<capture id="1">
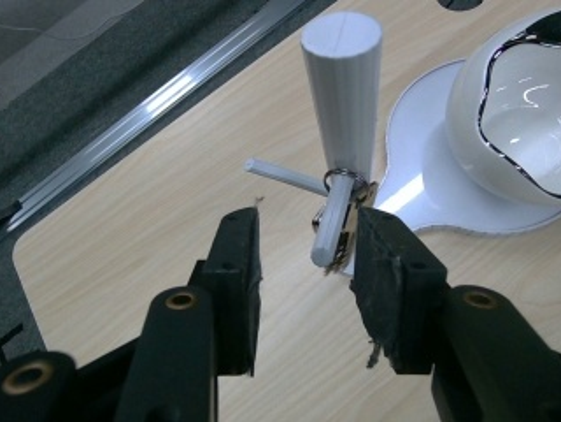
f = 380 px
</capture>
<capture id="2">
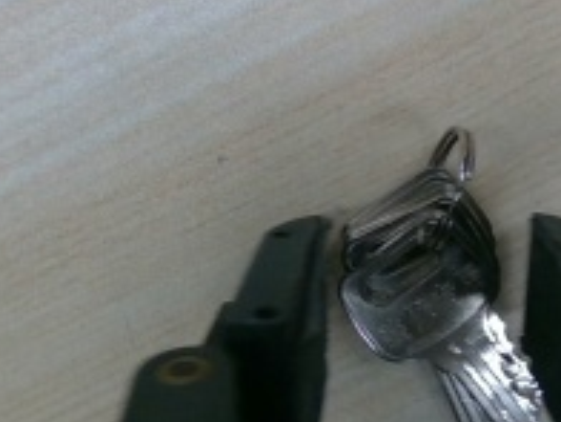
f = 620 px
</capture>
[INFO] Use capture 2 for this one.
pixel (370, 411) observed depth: 11.9 cm
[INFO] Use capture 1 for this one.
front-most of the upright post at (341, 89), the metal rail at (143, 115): The upright post
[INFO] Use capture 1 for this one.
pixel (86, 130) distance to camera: 139.2 cm
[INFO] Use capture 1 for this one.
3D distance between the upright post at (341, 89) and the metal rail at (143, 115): 136.3 cm
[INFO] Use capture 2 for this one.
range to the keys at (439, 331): 9.5 cm
